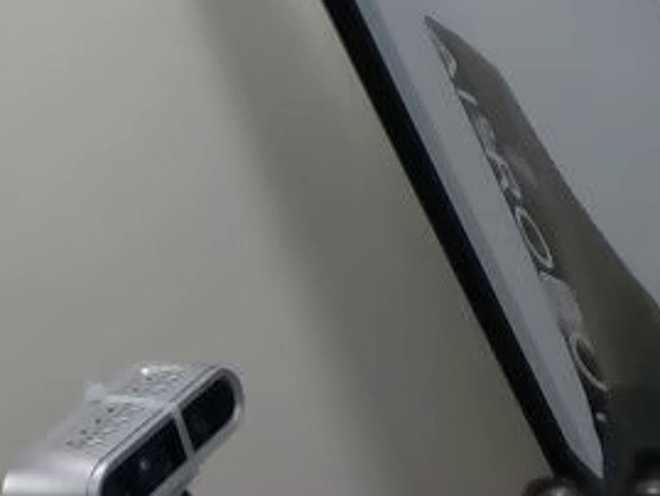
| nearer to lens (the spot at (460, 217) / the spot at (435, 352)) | the spot at (460, 217) |
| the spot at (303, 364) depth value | 114.5 cm |
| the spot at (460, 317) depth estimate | 115.4 cm |
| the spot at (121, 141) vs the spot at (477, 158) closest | the spot at (477, 158) |
